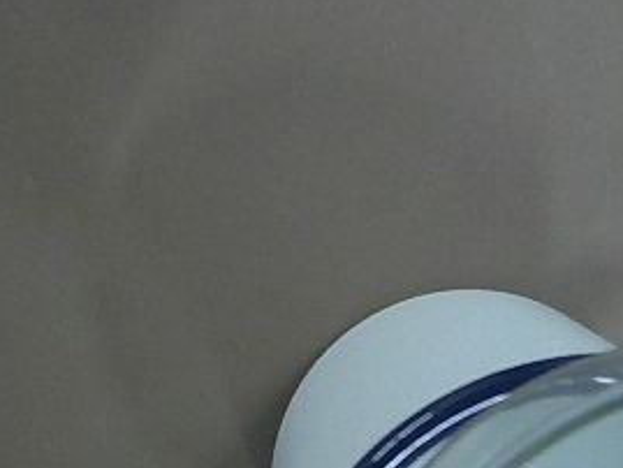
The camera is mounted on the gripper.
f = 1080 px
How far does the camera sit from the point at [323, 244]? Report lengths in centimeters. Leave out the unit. 27.2
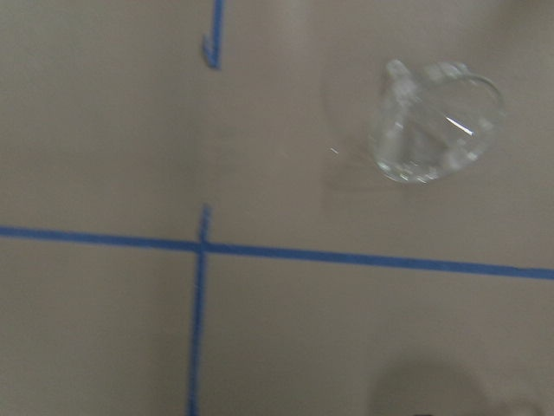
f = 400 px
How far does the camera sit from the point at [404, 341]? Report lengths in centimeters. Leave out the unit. 37.1
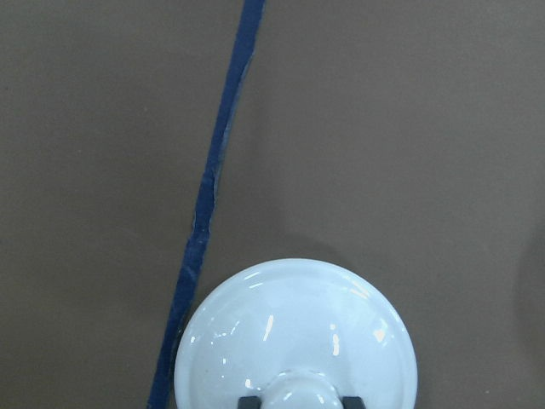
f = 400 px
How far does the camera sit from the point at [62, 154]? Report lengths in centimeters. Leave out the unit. 18.1
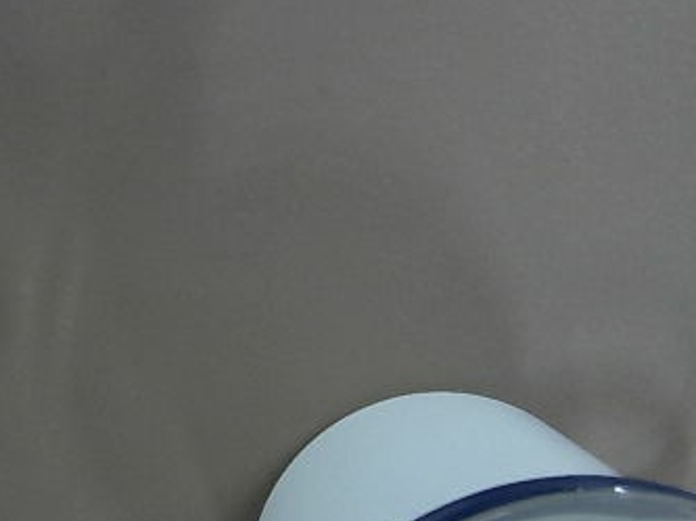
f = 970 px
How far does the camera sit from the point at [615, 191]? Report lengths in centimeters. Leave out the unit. 26.3
